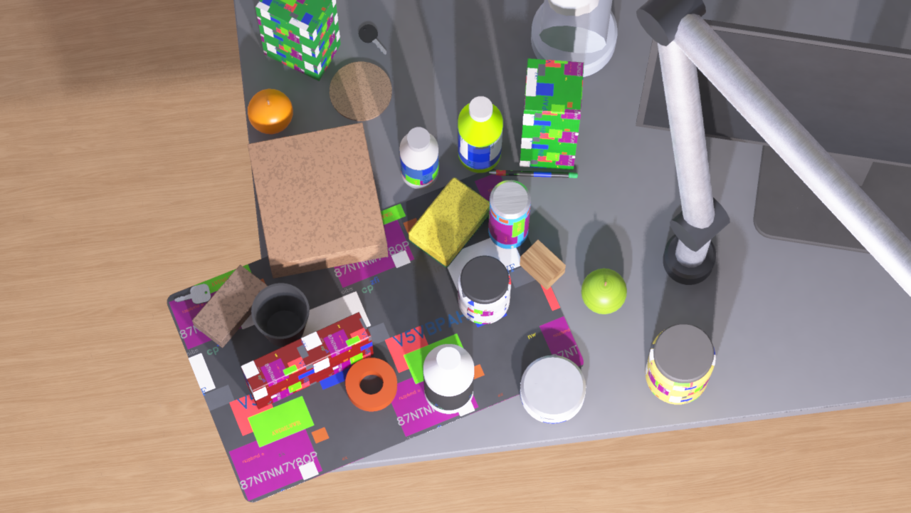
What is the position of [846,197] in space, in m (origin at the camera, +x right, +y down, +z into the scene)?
(0.421, -0.063, 2.667)

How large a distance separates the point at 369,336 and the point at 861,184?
2.300ft

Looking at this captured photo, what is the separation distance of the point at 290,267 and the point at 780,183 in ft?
2.186

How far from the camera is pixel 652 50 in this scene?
2981mm

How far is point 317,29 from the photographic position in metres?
3.239

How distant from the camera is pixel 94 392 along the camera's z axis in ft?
13.478

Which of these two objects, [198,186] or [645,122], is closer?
[645,122]

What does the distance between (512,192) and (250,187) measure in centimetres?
111.1

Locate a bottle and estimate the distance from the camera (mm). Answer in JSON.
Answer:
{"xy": [480, 135], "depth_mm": 3221}

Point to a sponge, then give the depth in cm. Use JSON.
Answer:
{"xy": [450, 222], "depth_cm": 328.6}

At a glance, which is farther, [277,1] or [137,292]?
[137,292]

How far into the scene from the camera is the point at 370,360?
10.635 feet

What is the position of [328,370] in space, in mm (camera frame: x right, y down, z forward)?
(-165, 149, 3226)

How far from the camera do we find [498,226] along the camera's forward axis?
322.6 cm

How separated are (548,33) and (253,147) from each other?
0.420 meters

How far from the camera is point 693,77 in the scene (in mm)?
2818

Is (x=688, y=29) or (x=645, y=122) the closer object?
(x=688, y=29)

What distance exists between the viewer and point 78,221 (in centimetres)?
419.9

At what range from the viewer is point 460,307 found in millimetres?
3271
